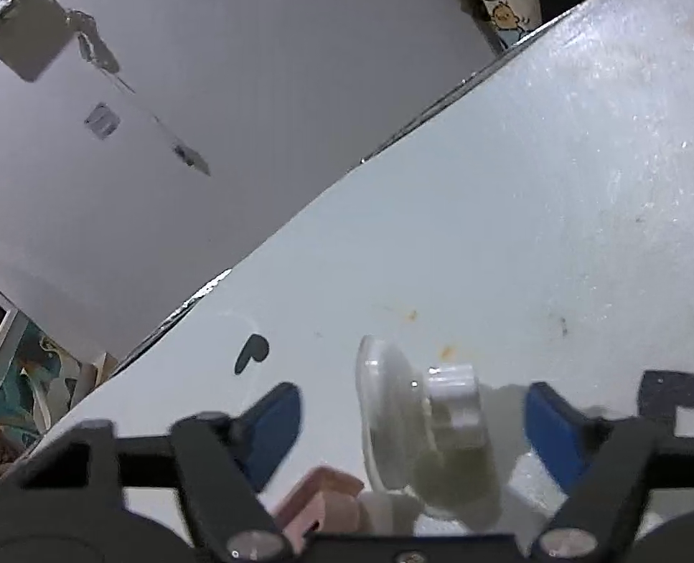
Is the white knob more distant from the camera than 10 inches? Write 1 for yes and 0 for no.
0
